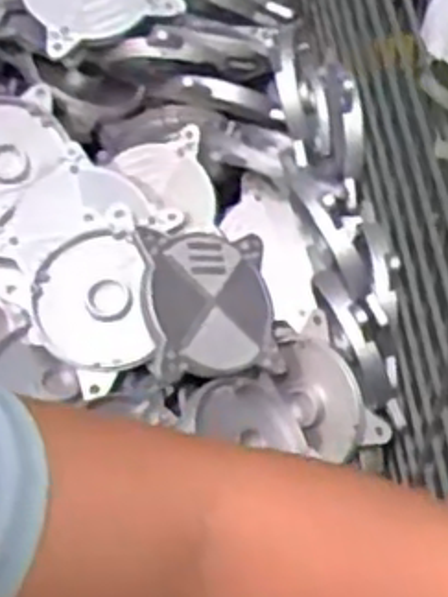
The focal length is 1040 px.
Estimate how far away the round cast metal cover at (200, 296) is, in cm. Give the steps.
Edge pixels: (206, 231), (206, 378)
Physical span: about 14.1 cm
Span in pixels = 378 - 231 = 147 px
Distance from the camera = focal length * physical span / span in pixels = 1040 * 14.1 / 147 = 99.8 cm
